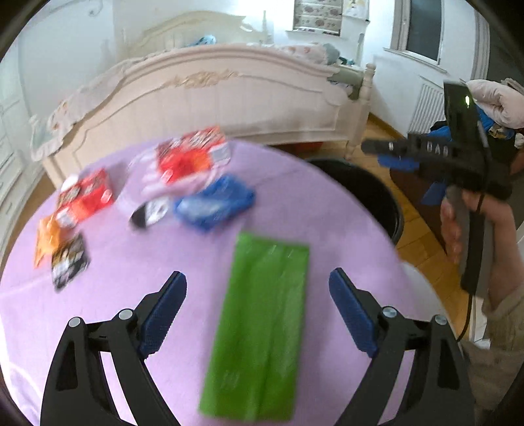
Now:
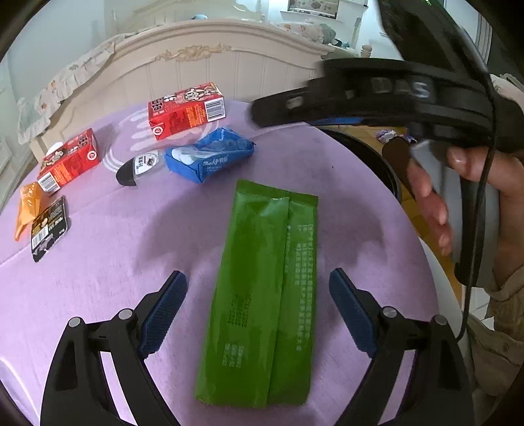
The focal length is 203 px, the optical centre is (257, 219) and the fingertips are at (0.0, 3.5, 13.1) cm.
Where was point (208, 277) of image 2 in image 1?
[211, 320]
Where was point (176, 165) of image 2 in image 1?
[183, 216]
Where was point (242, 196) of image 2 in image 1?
[242, 248]
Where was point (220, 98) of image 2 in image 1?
[225, 143]
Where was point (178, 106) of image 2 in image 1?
[185, 153]
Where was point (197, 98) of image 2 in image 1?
[202, 144]
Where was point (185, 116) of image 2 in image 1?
[192, 163]
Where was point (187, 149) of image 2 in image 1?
[194, 204]
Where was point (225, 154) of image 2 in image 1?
[227, 207]
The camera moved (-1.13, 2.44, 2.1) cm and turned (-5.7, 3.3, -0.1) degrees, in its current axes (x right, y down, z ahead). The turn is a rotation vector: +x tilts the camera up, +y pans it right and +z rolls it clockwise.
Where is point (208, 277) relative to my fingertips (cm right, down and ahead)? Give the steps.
Same point in image 1: (211, 320)
Lens distortion: too large to triangulate
Depth by eye ~ 12.0 cm
Right of the camera ~ -3.1 cm
Down from the camera ~ 3.6 cm
Offset = (right, down, depth) - fingertips = (-3.1, 3.6, 12.0) - (0.0, 3.5, 13.1) = (-3.1, 0.1, -1.1) cm
Would closing now pinch that exact spot? maybe
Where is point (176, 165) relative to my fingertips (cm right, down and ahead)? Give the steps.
Same point in image 1: (183, 216)
Lens distortion: too large to triangulate
Depth by eye ~ 15.2 cm
Right of the camera ~ -6.7 cm
Down from the camera ~ -4.4 cm
Offset = (right, down, depth) - fingertips = (-6.7, -4.4, 15.2) - (0.0, 3.5, 13.1) = (-6.7, -7.9, 2.1) cm
Would closing now pinch that exact spot? no
